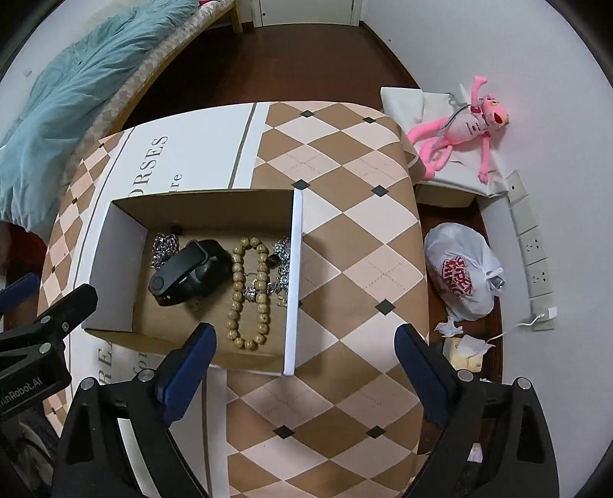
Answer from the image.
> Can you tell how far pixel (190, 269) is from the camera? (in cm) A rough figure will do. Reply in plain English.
The camera is 16 cm from pixel (190, 269).
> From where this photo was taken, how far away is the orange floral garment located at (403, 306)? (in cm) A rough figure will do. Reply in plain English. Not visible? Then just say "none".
none
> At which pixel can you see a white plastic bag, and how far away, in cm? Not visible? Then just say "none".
(462, 276), 47 cm
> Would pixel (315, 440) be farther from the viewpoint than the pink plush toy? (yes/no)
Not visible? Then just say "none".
No.
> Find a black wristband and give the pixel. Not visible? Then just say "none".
(188, 272)
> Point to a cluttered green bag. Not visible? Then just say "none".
none
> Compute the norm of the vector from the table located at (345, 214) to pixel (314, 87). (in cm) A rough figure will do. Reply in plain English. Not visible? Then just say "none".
Roughly 108 cm.
